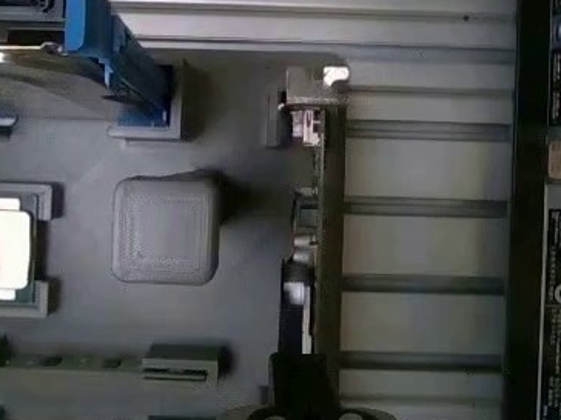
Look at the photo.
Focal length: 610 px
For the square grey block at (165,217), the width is 0.028m.
